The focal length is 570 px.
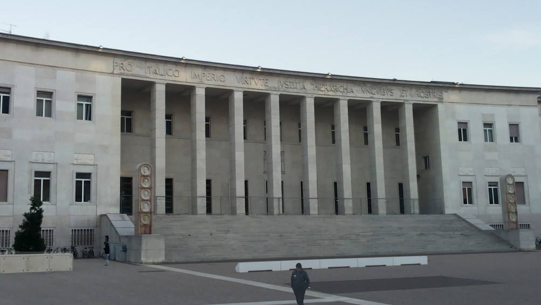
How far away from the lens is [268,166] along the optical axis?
1679 inches

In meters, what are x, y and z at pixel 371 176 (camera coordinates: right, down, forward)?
(8.04, 1.93, 45.73)

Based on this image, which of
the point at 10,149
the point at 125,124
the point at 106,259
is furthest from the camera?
the point at 125,124

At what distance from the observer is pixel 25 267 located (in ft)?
79.9

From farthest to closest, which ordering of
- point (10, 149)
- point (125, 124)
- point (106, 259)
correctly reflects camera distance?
point (125, 124) → point (10, 149) → point (106, 259)

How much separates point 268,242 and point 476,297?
19192 millimetres

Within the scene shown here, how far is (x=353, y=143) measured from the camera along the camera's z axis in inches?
1965

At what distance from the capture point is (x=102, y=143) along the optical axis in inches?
1439

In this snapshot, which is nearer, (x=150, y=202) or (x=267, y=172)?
(x=150, y=202)

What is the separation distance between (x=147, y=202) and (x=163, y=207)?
23.5 feet

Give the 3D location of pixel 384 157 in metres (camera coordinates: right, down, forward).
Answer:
(10.04, 0.43, 50.63)

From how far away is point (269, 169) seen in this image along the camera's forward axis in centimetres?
4246

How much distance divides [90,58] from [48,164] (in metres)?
7.32

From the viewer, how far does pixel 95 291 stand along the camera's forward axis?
56.2ft

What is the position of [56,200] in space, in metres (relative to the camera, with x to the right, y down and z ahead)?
(-13.05, 2.90, 34.70)

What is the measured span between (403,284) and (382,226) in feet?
68.5

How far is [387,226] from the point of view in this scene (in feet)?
130

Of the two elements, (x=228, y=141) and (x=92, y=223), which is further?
(x=228, y=141)

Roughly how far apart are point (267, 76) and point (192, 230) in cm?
1424

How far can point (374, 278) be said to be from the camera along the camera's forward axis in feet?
69.1

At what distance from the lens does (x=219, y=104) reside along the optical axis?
4508 centimetres

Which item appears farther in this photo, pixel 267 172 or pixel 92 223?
pixel 267 172

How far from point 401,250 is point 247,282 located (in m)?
18.5
